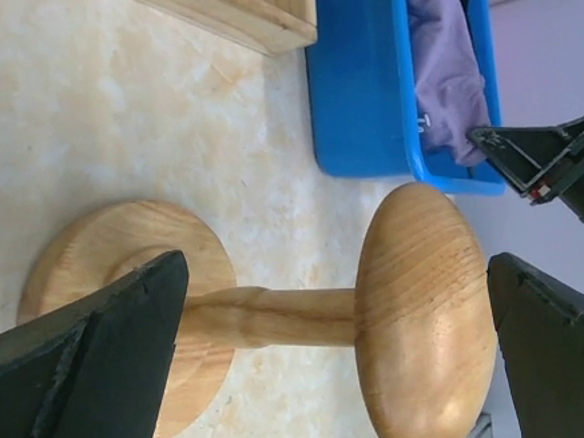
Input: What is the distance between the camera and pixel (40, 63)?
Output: 12.5 inches
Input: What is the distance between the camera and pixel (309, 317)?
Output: 10.0 inches
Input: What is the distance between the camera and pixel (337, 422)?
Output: 20.7 inches
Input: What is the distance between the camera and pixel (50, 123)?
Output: 12.6 inches
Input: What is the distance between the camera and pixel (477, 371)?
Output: 8.1 inches
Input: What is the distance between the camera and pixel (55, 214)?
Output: 12.5 inches
